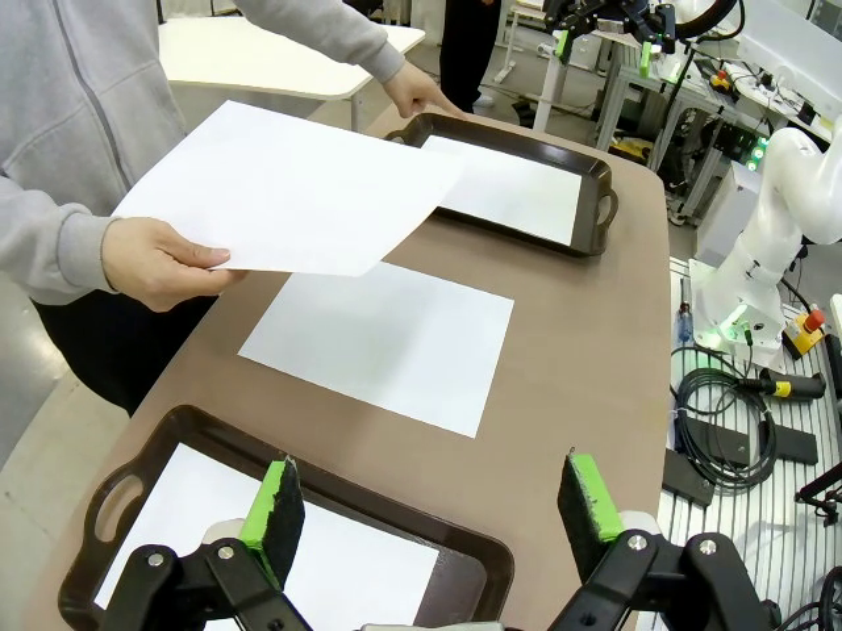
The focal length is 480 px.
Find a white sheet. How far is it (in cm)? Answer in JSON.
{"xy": [358, 575], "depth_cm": 40.1}
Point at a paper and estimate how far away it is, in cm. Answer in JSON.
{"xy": [404, 341], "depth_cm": 57.7}
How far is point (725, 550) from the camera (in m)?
0.08
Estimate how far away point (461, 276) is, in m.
0.65
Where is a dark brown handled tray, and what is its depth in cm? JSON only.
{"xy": [471, 577], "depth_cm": 40.7}
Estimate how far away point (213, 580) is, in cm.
8.9
